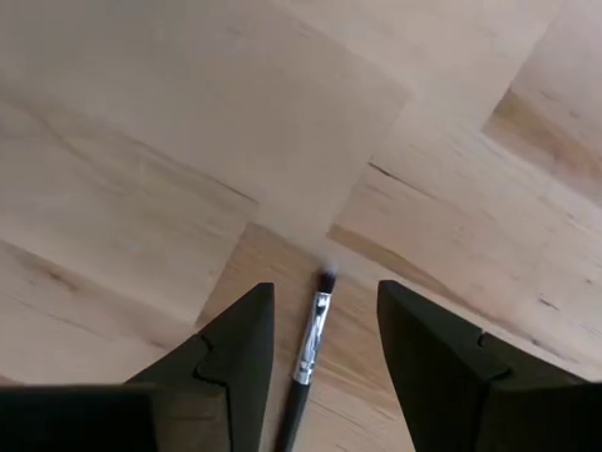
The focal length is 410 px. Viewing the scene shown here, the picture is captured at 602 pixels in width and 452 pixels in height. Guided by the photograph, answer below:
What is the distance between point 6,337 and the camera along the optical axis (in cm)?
12.1

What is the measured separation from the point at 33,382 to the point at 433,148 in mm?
142

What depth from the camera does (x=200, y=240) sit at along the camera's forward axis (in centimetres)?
11.7

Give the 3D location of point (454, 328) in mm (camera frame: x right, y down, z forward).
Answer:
(29, 19, 76)

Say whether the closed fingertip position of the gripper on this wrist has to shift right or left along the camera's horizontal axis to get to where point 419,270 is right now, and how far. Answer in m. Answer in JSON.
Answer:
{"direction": "right", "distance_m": 0.028}

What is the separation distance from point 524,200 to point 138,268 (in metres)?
0.115

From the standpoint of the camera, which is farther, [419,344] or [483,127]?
[483,127]

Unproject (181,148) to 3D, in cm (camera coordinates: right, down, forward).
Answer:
(-3.2, -2.1, 10.9)

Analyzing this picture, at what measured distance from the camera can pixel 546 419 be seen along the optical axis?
4.7 cm

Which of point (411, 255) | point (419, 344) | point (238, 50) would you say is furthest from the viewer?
point (411, 255)

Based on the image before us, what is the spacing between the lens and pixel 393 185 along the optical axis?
116 millimetres

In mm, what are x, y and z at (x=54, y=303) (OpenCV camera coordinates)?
(-74, 23, 119)

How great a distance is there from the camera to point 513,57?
0.356 feet

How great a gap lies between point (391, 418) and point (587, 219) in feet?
0.295

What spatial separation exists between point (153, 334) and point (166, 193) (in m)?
0.045

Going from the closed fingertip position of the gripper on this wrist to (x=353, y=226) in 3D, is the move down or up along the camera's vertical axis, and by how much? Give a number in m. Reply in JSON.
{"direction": "up", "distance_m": 0.018}

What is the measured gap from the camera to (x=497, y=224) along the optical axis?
122mm

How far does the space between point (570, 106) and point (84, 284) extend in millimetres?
148

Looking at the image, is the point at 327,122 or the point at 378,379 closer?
the point at 327,122

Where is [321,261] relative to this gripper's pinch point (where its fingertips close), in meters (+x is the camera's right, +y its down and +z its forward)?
(-0.002, -0.008, 0.012)

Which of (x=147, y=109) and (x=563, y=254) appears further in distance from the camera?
(x=563, y=254)

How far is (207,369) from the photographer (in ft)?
0.198

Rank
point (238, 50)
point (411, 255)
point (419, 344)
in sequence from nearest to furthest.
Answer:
1. point (419, 344)
2. point (238, 50)
3. point (411, 255)

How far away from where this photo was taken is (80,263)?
0.380 feet

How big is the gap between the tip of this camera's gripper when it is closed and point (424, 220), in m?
0.036

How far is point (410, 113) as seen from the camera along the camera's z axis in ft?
0.364

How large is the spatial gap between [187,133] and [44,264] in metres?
0.057
